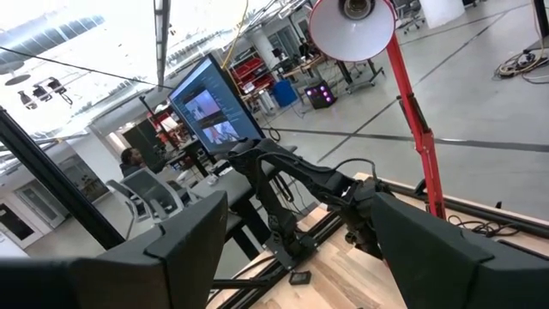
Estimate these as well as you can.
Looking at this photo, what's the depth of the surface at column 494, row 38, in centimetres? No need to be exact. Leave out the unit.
403
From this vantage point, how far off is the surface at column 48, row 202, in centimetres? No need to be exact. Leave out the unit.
511
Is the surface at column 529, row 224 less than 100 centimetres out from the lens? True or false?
True
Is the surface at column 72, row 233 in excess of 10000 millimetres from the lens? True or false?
False
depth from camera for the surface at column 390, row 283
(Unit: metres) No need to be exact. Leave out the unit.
0.65
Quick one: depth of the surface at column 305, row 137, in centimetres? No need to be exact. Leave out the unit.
472
